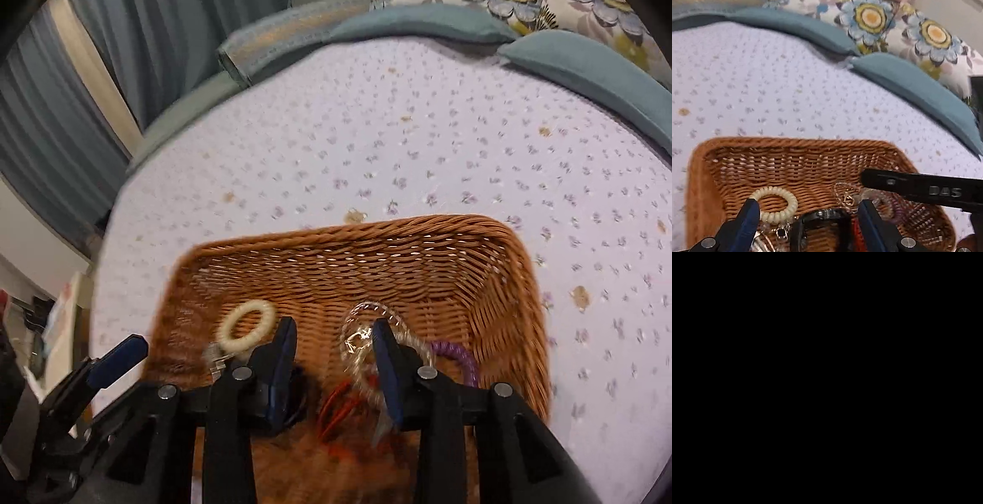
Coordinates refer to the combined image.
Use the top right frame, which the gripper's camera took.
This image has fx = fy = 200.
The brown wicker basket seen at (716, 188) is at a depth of 18 centimetres.
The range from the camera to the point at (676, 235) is 13 centimetres.
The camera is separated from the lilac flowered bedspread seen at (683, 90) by 32 centimetres.
